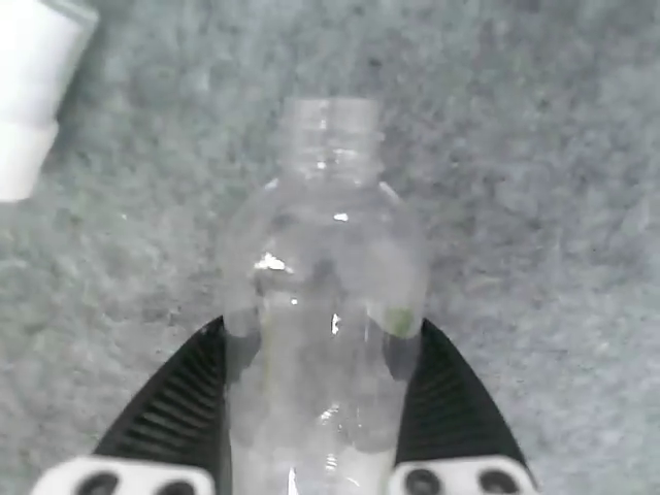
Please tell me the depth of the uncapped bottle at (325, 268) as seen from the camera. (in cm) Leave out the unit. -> 11.1
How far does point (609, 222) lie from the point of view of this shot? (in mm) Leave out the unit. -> 121
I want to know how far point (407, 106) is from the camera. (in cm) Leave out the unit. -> 11.0
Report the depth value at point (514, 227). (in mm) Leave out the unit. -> 121
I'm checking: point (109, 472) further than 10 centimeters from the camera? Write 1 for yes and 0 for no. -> 0
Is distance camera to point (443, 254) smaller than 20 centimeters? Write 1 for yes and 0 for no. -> 1
